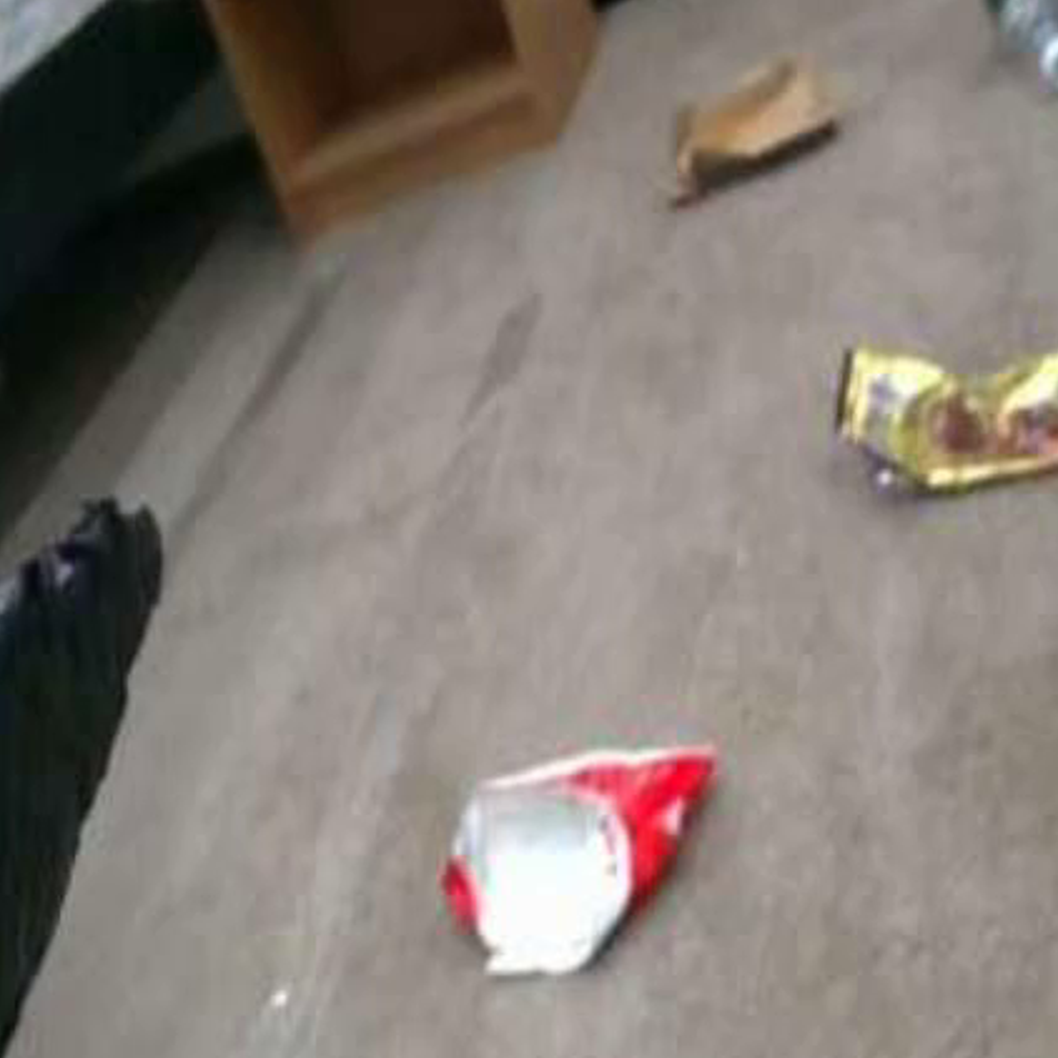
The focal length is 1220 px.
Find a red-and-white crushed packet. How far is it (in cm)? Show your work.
Location: (570, 838)
Edges: (444, 870), (672, 858)
Apparent size = √((672 − 444)² + (870 − 858)²) = 228 px
Real size ≈ 13.3 cm
Distance from the camera = focal length × real size / apparent size = 1220 × 13.3 / 228 = 71.2 cm
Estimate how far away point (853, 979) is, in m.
0.590
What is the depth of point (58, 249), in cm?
138.5
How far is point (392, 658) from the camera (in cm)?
93.1
